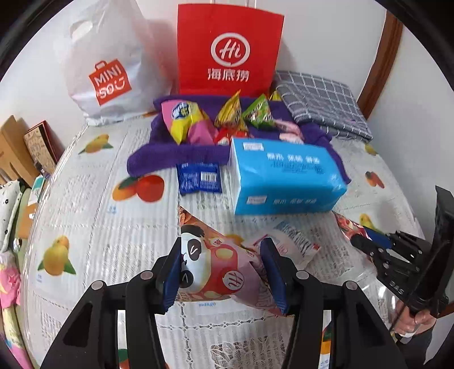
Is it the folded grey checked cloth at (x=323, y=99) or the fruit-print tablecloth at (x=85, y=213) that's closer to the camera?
The fruit-print tablecloth.

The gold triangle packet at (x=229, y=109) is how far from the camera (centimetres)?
25.8 centimetres.

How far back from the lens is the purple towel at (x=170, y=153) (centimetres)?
23.7 centimetres.

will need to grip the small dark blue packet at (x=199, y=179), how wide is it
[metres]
0.059 metres.

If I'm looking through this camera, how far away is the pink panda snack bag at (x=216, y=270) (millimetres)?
86 millimetres.

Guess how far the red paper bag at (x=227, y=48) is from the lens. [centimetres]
27.0 centimetres.

